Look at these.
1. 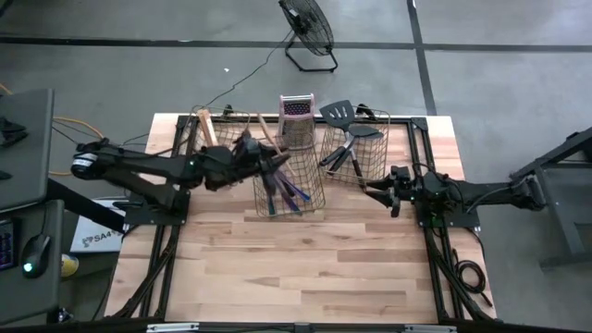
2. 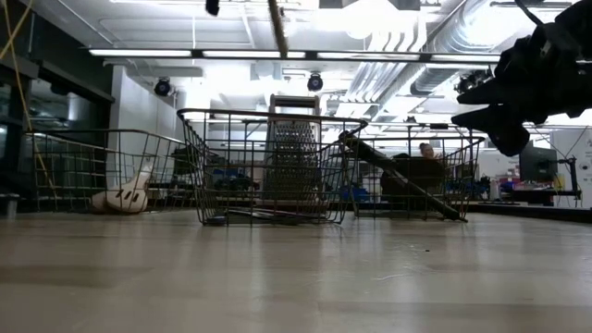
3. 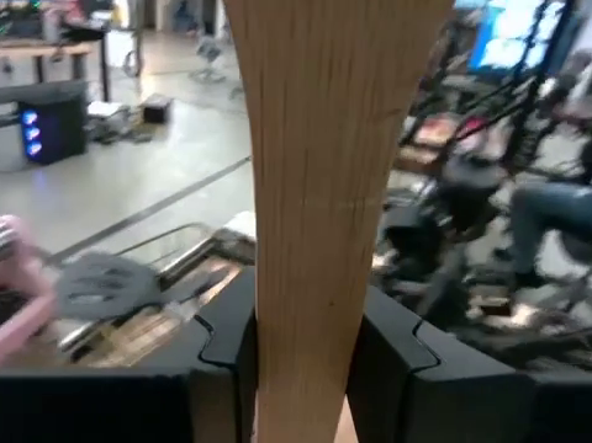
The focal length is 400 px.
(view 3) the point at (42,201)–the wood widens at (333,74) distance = 3087 millimetres
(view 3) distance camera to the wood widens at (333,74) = 59 millimetres
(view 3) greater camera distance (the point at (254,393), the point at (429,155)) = the point at (429,155)
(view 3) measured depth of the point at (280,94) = 60 millimetres
